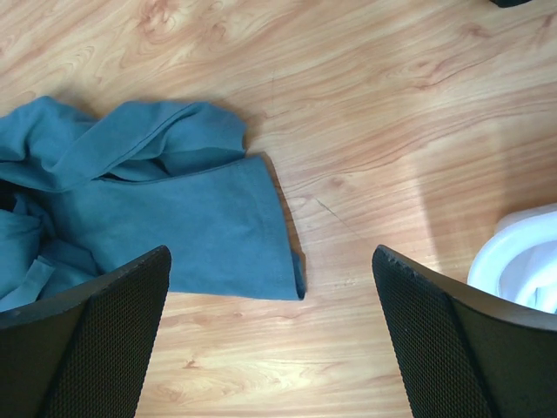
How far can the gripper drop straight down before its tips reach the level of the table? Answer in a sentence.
To bring its tips level with the table, the hand must descend 15.0 centimetres.

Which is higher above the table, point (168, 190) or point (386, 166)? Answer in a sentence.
The one that's higher is point (168, 190).

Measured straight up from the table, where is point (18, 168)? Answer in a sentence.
Measured up from the table, point (18, 168) is at 2.8 centimetres.

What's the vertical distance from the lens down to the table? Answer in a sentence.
The camera is 27.7 centimetres above the table.

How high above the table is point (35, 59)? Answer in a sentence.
Relative to the table, the height of point (35, 59) is 0.0 centimetres.

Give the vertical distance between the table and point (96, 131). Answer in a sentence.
Measured up from the table, point (96, 131) is at 3.5 centimetres.

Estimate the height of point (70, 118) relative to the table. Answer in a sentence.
Point (70, 118) is 3.2 centimetres above the table.

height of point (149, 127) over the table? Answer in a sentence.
Relative to the table, the height of point (149, 127) is 2.4 centimetres.

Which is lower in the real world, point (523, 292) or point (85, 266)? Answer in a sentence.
Of point (523, 292) and point (85, 266), point (85, 266) is lower.

